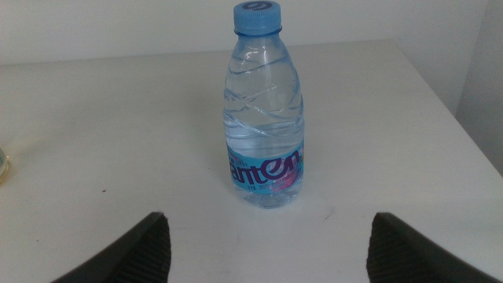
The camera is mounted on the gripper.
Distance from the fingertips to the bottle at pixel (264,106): 15.0 centimetres.
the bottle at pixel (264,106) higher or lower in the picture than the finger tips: Higher.
